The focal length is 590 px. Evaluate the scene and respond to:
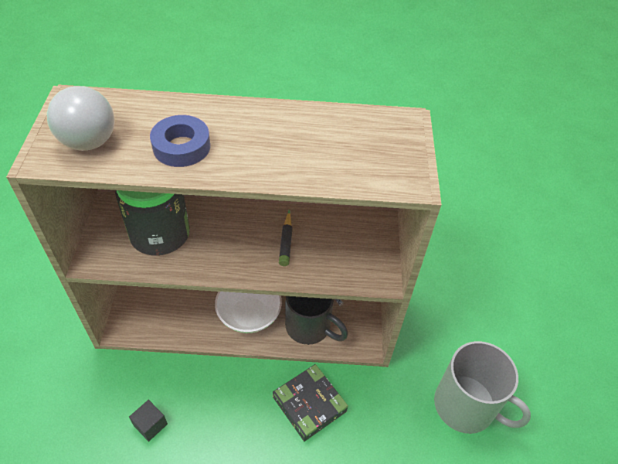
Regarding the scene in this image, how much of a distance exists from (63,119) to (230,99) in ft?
0.640

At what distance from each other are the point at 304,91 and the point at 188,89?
0.257m

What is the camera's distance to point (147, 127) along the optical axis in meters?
0.662

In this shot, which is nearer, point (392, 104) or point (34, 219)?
point (34, 219)

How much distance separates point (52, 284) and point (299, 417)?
0.468m

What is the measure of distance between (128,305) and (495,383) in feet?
1.889

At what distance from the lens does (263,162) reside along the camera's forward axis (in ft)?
2.086

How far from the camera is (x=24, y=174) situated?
2.002 feet

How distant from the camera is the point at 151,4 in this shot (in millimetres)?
1509

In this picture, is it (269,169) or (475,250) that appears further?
(475,250)

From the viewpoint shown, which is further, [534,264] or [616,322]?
[534,264]

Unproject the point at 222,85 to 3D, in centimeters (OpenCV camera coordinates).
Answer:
(-19.5, -32.8, 131.3)

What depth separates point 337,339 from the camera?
0.887m

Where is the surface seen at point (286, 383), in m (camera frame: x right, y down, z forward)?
(-0.033, 0.221, 0.851)

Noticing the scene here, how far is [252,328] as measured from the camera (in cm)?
91.4

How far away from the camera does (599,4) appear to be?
1.601m

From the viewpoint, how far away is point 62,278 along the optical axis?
0.751 meters
